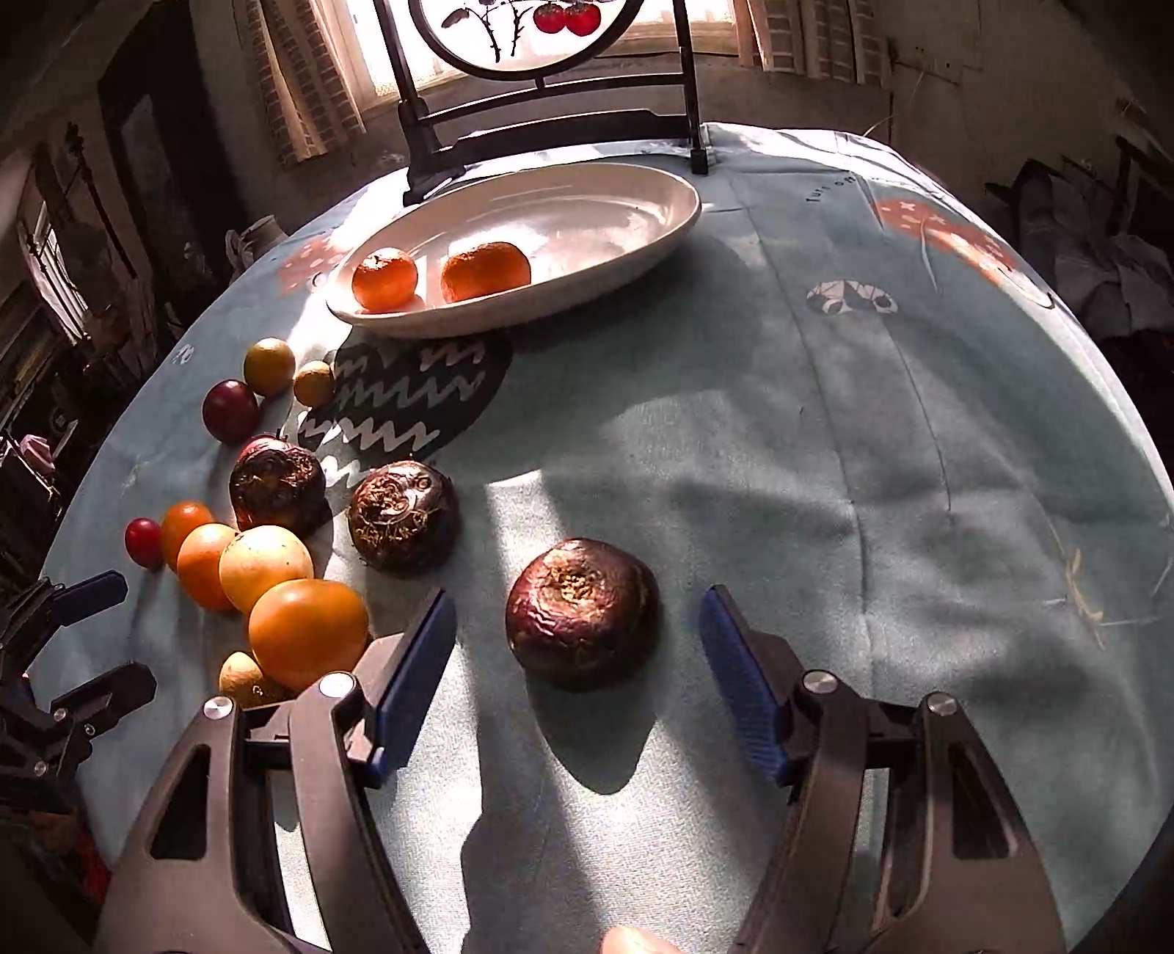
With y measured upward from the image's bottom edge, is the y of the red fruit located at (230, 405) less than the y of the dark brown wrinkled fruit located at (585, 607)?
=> No
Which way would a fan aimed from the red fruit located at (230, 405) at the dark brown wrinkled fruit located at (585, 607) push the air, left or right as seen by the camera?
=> Right
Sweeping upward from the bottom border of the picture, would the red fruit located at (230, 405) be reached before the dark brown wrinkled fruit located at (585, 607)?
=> No
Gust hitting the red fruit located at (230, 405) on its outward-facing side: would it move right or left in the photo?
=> Right
